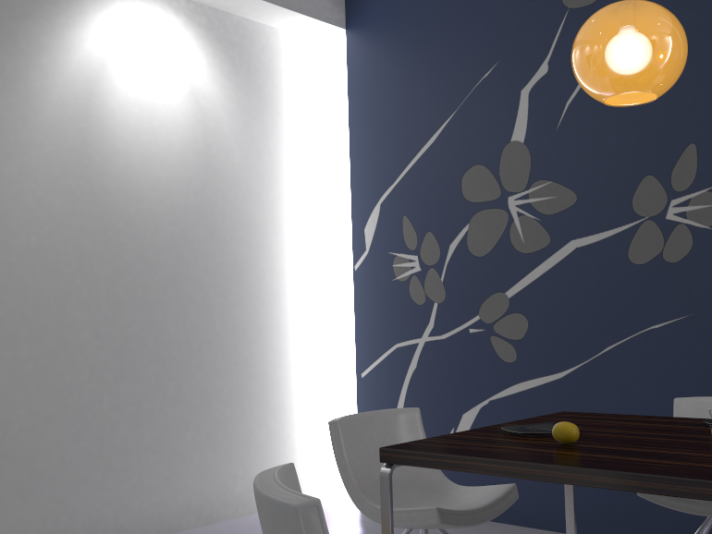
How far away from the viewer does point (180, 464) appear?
15.9ft

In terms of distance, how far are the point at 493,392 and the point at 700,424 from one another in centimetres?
201

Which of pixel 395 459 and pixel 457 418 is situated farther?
pixel 457 418

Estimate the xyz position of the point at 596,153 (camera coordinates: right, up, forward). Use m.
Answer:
(1.28, 0.60, 4.32)

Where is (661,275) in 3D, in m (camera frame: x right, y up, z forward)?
(1.53, -0.04, 4.05)

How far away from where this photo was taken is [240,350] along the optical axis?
5.21m

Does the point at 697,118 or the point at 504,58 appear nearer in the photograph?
the point at 697,118

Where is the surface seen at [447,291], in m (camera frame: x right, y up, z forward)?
(0.56, -0.15, 4.99)

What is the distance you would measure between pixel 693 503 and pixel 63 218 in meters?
3.36

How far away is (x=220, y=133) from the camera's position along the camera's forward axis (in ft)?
17.1

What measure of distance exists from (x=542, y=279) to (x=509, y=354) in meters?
0.48

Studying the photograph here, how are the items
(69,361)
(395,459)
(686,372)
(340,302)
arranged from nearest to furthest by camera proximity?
(395,459) < (686,372) < (69,361) < (340,302)

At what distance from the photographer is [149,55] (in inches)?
193

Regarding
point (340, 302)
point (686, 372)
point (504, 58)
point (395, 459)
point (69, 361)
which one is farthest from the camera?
point (340, 302)

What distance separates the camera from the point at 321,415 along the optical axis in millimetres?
5661

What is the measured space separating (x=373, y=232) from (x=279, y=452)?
1569mm

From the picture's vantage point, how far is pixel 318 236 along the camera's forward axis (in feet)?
18.9

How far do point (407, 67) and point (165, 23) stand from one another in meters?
1.50

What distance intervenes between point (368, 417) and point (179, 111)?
8.27 feet

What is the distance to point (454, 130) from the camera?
499 centimetres

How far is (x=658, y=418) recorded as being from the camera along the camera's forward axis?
299cm

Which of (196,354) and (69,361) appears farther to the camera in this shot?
(196,354)

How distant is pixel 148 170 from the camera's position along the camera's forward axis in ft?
15.9
